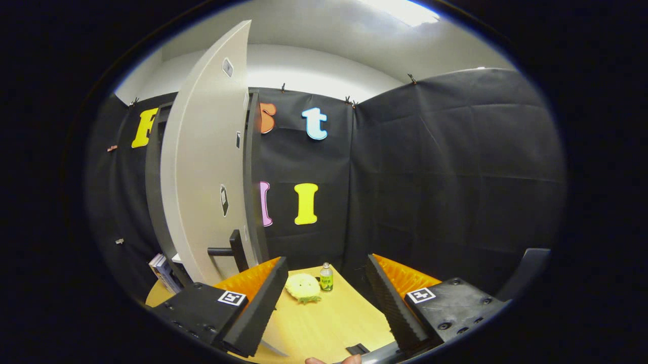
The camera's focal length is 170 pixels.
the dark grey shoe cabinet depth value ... No dark grey shoe cabinet in view.
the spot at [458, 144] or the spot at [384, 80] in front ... The spot at [458, 144].
